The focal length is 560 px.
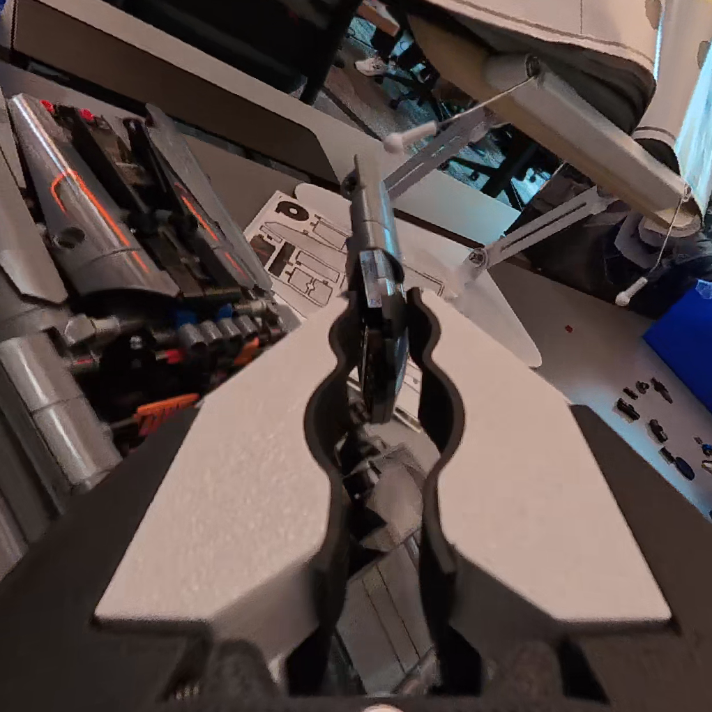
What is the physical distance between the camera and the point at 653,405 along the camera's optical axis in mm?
596

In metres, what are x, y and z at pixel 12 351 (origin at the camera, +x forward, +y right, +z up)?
(0.164, -0.096, 0.001)

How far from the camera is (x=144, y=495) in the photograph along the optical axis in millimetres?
80

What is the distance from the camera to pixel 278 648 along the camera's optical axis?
73mm

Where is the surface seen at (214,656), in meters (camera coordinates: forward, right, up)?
(0.060, -0.015, -0.032)

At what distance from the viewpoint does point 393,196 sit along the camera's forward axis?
0.42 metres

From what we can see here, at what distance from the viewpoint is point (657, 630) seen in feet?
0.20

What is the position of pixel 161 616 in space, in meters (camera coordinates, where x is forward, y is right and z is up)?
(0.065, -0.022, -0.029)

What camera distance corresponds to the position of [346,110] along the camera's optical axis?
311.9 cm

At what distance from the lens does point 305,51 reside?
130.4 centimetres

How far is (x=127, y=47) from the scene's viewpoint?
45.8cm

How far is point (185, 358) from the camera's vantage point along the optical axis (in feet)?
0.63
